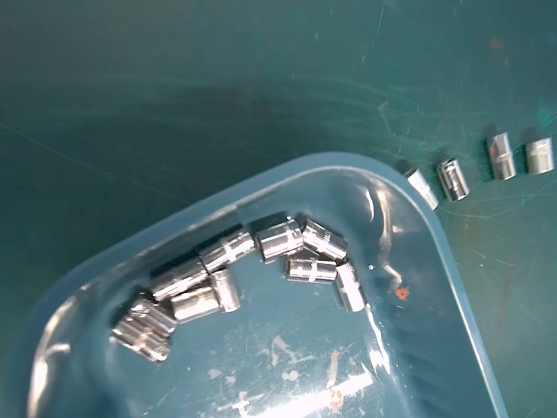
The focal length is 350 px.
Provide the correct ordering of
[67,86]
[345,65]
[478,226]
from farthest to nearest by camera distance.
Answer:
[478,226] → [345,65] → [67,86]

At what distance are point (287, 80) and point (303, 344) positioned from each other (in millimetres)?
127

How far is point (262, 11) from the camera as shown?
18.0cm

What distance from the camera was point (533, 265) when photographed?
22.0 centimetres

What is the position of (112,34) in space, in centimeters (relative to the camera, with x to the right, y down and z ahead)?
(-7.2, -7.1, 16.6)

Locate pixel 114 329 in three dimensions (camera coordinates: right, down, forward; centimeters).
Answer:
(-7.4, 5.1, 16.0)

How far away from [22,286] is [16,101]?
7.3 cm

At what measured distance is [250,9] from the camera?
17.9 cm

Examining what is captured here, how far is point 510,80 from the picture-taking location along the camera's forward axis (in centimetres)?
21.2

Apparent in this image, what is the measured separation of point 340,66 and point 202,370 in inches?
6.36

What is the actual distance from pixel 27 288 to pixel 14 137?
6.1 centimetres

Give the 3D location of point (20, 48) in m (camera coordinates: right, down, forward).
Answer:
(-0.106, -0.061, 0.159)

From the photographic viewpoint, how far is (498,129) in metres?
0.21

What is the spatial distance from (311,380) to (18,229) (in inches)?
6.06

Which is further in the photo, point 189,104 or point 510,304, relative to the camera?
point 510,304

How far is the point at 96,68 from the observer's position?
6.49 inches

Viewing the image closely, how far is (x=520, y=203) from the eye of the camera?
0.710 ft

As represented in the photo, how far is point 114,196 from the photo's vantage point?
0.17 meters

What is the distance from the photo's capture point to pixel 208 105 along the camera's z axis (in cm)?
17.5

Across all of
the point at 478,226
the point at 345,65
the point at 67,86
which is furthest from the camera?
the point at 478,226

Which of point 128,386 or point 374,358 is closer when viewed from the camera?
point 128,386

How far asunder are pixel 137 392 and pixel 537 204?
0.26m
